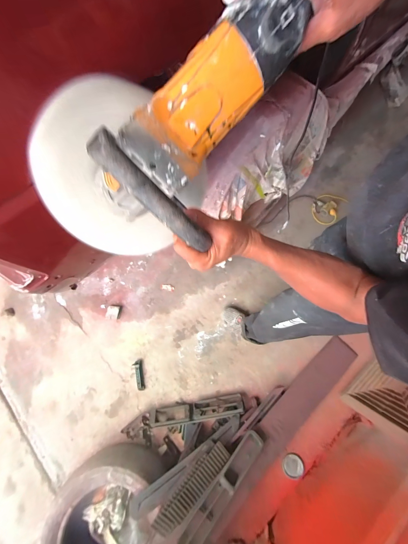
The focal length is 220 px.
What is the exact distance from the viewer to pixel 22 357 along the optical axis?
1.177m

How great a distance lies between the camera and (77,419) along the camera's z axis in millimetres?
1079

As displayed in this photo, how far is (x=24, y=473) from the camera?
3.375 ft

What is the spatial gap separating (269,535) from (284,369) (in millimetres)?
602

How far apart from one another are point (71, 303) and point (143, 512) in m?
0.957

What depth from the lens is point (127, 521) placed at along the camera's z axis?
0.964 m

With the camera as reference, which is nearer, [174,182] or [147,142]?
[147,142]

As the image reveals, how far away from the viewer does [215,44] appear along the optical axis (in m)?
0.210

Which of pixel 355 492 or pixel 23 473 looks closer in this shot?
pixel 355 492

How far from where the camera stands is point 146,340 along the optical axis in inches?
46.79

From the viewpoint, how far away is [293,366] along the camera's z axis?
1.132m

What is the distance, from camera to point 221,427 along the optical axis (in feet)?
3.246

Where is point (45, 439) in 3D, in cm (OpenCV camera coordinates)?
(-74.5, 78.9, 106.8)

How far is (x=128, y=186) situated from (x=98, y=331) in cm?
118.5

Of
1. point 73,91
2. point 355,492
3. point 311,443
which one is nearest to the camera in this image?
point 73,91

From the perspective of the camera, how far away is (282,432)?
98.3cm

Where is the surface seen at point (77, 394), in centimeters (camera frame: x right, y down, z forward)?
(-62.4, 60.2, 111.0)

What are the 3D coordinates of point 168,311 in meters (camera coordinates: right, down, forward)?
(-0.195, 0.215, 1.216)

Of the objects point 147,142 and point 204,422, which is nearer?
point 147,142

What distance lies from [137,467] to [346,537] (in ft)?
2.408

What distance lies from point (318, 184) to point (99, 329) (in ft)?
5.082

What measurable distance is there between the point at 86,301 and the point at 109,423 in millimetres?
617

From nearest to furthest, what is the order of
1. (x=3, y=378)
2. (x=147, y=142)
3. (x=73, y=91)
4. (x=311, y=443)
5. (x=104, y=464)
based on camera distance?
1. (x=147, y=142)
2. (x=73, y=91)
3. (x=104, y=464)
4. (x=311, y=443)
5. (x=3, y=378)
